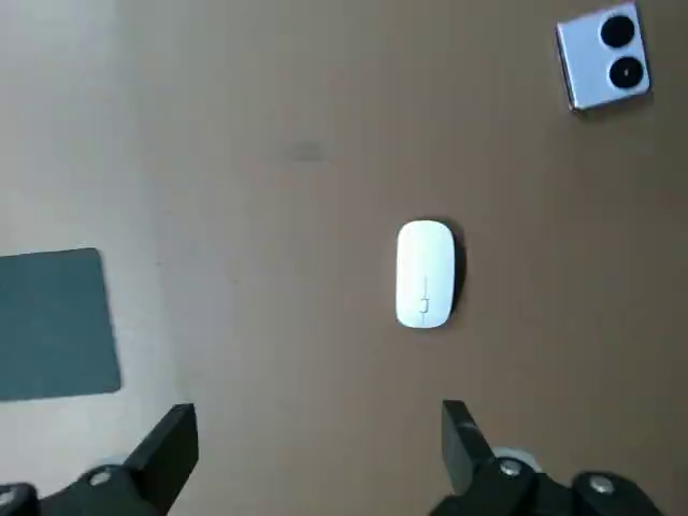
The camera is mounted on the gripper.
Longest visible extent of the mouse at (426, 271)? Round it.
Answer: 11 cm end to end.
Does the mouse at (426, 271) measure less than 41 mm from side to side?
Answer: No.
